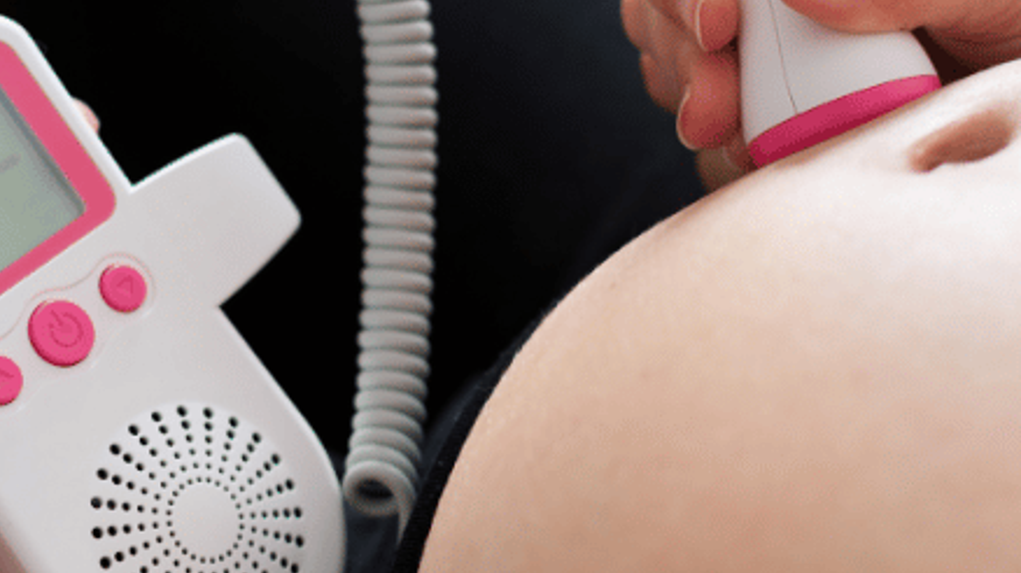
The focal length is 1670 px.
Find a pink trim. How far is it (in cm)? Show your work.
Position in the image: (838, 117)
Opposite edges: (751, 152), (935, 78)
Span in the image = sqrt((935 - 751)**2 + (152 - 78)**2) = 198 px
Actual span ~ 3.7 cm
Distance = focal length * actual span / span in the image = 1670 * 3.7 / 198 = 31.2 cm
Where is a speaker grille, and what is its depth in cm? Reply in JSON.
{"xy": [196, 525], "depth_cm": 31.9}
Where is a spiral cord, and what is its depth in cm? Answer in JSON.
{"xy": [390, 199], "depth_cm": 39.4}
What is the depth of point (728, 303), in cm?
28.9
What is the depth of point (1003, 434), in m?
0.264
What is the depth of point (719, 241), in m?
0.300
